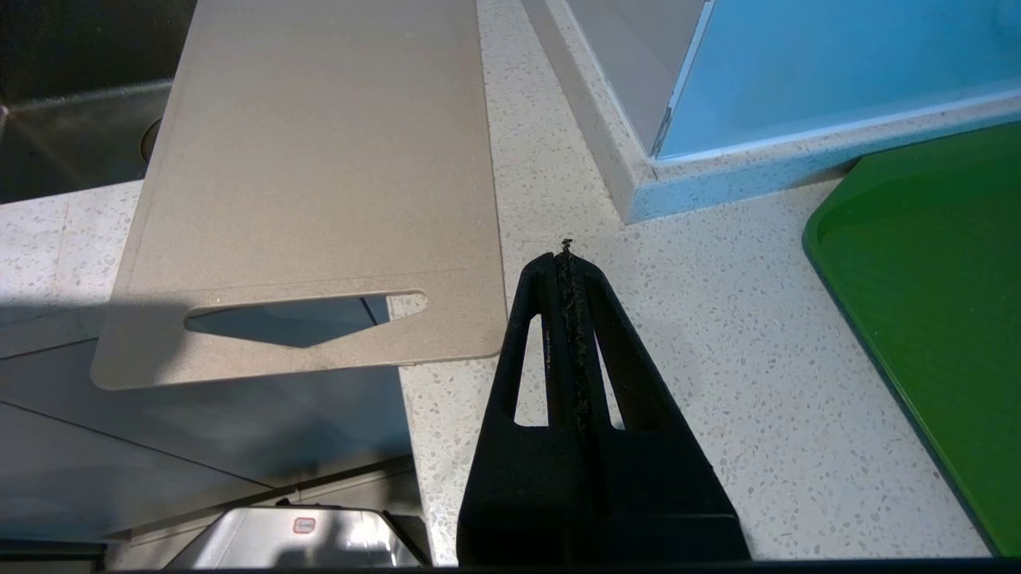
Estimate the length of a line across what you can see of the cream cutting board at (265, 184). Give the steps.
Real span ≈ 25.6 cm
Edges: (139, 196), (491, 165)
Span in the image = √((491 - 139)² + (196 - 165)²) = 353 px
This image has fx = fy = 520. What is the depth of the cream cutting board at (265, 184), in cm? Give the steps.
Distance = focal length · real span / span in the image = 520 · 25.6 / 353 = 37.7 cm
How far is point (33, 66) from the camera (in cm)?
66.1
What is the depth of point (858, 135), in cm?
35.8
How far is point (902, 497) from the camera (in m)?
0.285
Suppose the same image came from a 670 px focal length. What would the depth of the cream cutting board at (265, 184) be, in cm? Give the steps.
Distance = focal length · real span / span in the image = 670 · 25.6 / 353 = 48.6 cm
